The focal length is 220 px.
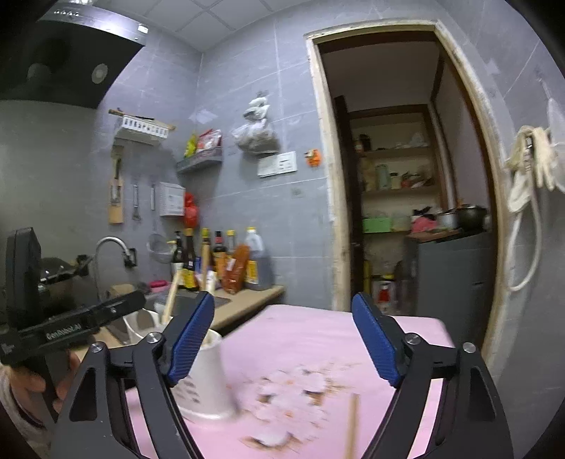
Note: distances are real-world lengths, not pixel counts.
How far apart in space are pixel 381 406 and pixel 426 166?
213.9 cm

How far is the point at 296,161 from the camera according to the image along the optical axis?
83.8 centimetres

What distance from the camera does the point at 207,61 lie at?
107.0 centimetres

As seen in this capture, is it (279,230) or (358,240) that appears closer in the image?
(279,230)

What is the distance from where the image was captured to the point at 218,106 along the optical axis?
1026 millimetres

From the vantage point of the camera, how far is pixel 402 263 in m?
1.47

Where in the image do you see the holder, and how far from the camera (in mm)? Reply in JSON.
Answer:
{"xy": [205, 381], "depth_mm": 191}

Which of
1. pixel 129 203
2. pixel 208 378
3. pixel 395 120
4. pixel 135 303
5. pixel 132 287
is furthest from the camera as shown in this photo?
pixel 395 120

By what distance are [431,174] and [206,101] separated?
198.2 centimetres

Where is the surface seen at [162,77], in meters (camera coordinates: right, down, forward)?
(-0.675, -0.907, 0.861)

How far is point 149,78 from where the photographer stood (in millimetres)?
785

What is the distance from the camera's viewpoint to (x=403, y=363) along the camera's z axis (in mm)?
61

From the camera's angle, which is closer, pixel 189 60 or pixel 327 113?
pixel 327 113

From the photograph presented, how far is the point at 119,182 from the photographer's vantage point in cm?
73.2

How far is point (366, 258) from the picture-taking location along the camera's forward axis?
1938mm

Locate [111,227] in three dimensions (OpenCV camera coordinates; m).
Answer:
(-0.705, -0.037, 0.710)

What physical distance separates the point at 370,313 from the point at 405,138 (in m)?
2.25

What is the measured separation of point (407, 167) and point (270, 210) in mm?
1620
